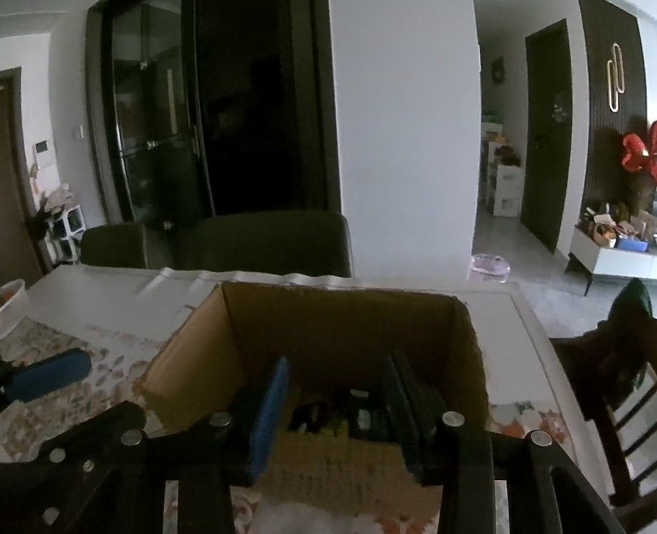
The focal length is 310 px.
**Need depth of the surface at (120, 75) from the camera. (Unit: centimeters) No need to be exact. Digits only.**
126

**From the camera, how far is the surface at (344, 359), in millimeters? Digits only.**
300

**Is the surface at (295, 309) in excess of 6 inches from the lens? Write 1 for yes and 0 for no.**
1

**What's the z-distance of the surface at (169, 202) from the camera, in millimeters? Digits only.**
1626

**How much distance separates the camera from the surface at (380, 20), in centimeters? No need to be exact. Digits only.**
91

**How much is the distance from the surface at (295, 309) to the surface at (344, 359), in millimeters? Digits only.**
74

